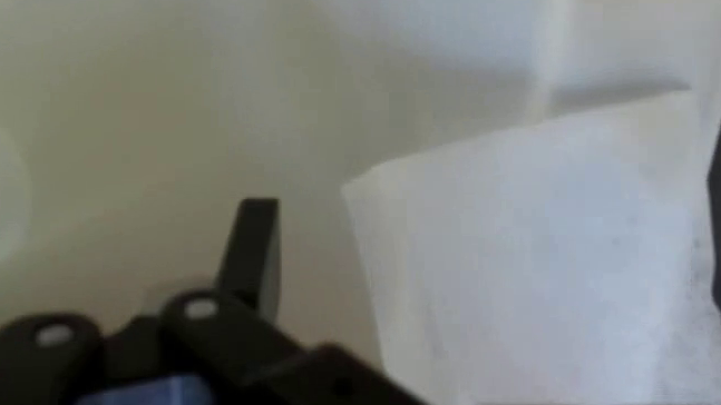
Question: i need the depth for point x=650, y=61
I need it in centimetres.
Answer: 17.1 cm

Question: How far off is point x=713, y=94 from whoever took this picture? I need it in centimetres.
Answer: 17.1 cm

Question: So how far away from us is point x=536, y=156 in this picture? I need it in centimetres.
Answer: 17.2 cm

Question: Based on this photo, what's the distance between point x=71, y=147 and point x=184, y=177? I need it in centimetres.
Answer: 3.2 cm

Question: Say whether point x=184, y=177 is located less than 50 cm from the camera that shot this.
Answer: yes

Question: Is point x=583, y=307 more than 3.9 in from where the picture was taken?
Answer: yes

